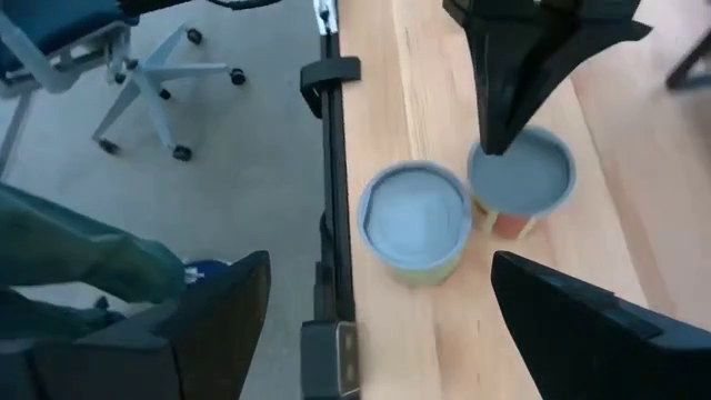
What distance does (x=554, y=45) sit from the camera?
15.0 cm

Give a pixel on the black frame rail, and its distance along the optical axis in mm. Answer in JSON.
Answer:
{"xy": [330, 167], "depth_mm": 321}

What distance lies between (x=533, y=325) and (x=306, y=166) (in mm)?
1247

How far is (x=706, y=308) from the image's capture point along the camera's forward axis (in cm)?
22.5

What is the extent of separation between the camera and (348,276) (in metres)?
0.282

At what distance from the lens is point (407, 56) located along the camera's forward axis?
0.347 metres

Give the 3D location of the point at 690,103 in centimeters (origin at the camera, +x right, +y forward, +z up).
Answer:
(25.7, 27.2, 7.5)

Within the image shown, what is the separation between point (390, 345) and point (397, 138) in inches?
6.67

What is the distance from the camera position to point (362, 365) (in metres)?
0.257

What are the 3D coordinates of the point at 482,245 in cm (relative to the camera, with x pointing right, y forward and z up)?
(9.7, 26.9, -3.1)

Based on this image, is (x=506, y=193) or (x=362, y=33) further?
(x=362, y=33)

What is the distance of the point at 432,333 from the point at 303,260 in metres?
0.959

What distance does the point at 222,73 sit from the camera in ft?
5.092

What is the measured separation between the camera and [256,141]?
138.9 centimetres

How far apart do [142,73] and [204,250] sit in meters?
0.745

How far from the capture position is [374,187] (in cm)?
20.8

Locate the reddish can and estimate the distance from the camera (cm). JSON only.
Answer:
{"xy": [489, 167], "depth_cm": 23.2}

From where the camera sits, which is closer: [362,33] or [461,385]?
[461,385]

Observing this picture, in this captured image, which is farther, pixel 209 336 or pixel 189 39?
pixel 189 39
